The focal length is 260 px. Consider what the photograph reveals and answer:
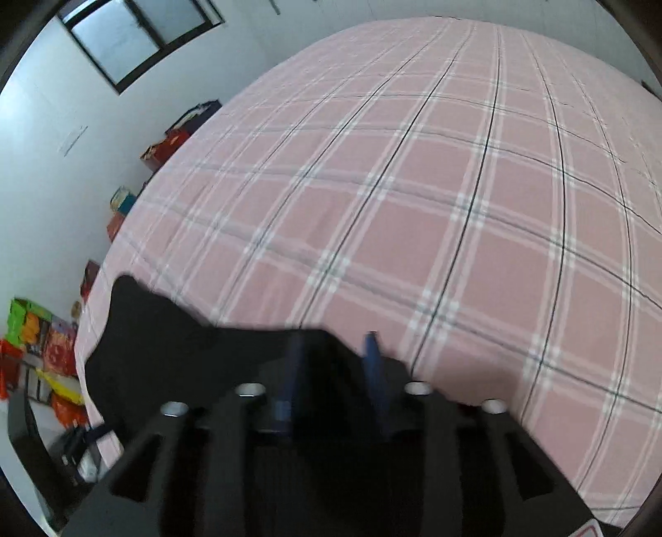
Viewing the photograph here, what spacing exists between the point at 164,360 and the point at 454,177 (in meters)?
0.293

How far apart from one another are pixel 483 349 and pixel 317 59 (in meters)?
0.679

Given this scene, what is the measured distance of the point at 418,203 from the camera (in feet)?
0.590

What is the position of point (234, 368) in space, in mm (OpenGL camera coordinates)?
(-71, -66, -171)

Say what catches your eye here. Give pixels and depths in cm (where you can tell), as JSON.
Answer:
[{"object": "pants", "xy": [173, 343], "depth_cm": 19.3}, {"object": "window", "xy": [137, 37]}]

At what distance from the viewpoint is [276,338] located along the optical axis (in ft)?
0.568

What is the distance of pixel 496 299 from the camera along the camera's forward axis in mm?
131

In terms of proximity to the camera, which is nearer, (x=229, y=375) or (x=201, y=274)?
(x=229, y=375)

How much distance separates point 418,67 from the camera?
287 mm

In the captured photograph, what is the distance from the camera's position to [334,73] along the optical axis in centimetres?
36.5

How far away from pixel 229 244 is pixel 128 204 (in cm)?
151.2

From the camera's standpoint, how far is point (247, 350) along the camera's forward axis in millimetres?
176

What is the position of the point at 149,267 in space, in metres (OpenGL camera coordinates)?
(-0.251, 0.016, -0.291)

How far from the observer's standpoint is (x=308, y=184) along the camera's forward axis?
0.762ft

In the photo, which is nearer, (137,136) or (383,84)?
(383,84)

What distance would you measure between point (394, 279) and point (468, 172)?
0.115 m

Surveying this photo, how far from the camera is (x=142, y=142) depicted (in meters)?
1.392

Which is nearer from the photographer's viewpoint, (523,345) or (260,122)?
(523,345)
